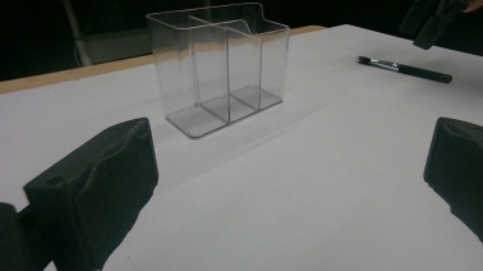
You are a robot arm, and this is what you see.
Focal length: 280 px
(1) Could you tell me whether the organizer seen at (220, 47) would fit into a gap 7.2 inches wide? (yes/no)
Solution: yes
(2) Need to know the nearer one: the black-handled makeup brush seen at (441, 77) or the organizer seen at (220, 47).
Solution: the organizer
